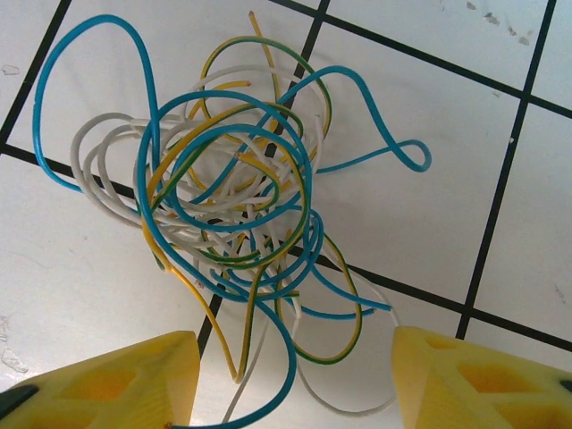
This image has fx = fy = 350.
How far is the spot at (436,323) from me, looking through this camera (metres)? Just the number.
0.145
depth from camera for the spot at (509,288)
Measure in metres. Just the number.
0.149
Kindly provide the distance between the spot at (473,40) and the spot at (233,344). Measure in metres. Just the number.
0.168
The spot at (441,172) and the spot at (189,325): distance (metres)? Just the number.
0.122
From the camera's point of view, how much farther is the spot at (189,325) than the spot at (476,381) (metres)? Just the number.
0.065
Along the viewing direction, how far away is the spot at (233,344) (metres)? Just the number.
0.137
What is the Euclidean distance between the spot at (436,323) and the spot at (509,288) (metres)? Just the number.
0.036
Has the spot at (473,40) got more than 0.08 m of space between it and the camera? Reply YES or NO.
YES.
